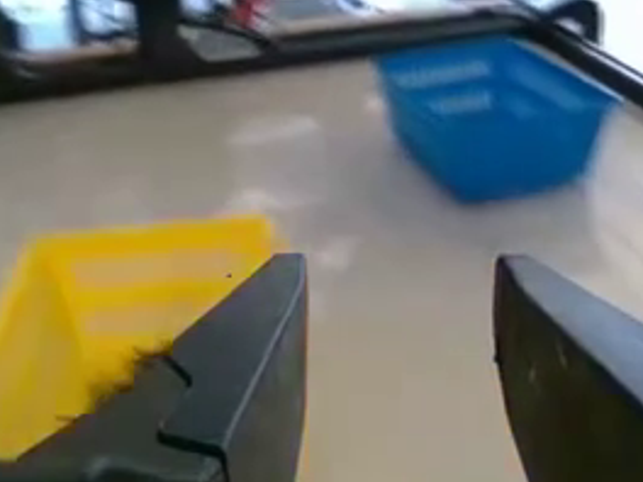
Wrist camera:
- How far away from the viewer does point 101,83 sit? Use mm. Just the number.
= 753
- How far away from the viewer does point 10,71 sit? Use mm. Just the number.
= 738
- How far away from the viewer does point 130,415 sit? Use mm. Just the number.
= 66
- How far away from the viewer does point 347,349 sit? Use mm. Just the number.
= 367
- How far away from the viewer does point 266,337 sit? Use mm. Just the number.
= 81
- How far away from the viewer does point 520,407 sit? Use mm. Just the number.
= 97
